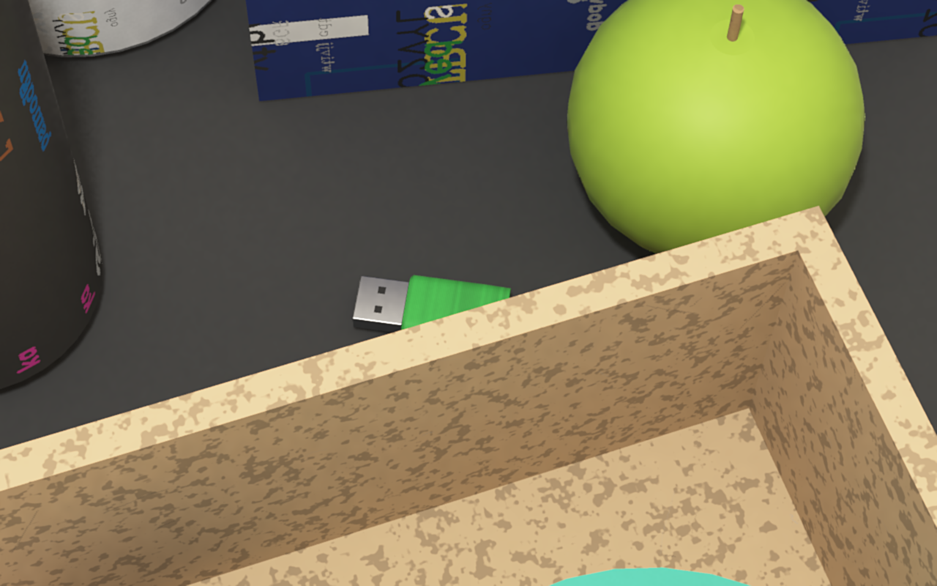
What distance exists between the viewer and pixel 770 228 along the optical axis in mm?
401

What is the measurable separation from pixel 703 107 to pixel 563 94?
8.0 centimetres

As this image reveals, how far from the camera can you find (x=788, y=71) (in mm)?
436

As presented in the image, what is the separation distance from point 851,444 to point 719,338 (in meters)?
0.039

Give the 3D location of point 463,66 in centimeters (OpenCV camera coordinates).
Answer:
(-0.1, -5.8, 50.3)

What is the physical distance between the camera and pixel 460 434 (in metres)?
0.418

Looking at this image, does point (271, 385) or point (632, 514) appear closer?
point (271, 385)

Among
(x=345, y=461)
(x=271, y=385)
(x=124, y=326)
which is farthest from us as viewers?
(x=124, y=326)

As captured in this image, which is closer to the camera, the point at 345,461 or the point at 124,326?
the point at 345,461

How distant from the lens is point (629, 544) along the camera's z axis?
44.3cm

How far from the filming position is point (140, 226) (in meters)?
0.486

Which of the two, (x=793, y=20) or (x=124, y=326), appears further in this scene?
(x=124, y=326)

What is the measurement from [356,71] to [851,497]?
17.1 centimetres

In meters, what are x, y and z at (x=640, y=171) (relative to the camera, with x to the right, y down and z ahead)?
(0.038, -0.027, 0.441)

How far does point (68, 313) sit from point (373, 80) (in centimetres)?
10.3

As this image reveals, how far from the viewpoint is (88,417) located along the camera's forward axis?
1.510 ft

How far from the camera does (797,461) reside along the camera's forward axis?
437 millimetres

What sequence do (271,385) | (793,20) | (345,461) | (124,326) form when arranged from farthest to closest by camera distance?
(124,326) → (793,20) → (345,461) → (271,385)

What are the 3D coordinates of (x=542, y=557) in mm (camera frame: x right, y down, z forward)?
(17, 59, 442)

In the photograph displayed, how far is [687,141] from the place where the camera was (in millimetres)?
434

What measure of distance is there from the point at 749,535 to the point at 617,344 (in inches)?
2.63

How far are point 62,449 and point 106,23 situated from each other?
0.157 m

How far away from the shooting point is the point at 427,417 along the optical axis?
406mm
